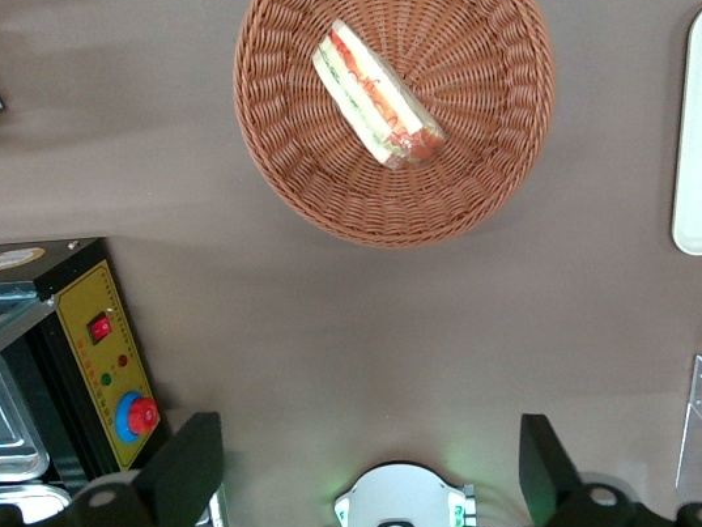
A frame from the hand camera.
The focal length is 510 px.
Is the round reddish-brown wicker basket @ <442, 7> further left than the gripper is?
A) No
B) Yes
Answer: A
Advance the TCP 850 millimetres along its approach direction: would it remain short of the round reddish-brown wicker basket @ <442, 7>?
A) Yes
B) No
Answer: B
